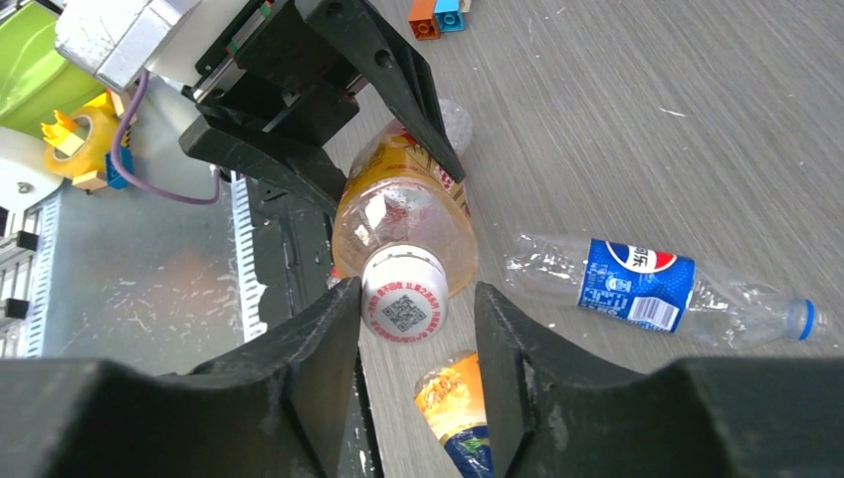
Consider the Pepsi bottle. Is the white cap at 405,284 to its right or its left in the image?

left

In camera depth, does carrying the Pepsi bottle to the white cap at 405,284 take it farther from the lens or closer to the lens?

closer

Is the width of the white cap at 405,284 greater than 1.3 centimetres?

yes

